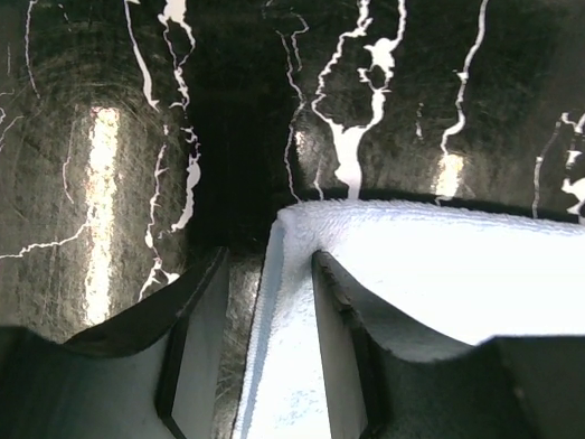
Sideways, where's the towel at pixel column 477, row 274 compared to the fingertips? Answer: Measured left/right from the fingertips, the towel at pixel column 477, row 274 sits 7.7 cm right.
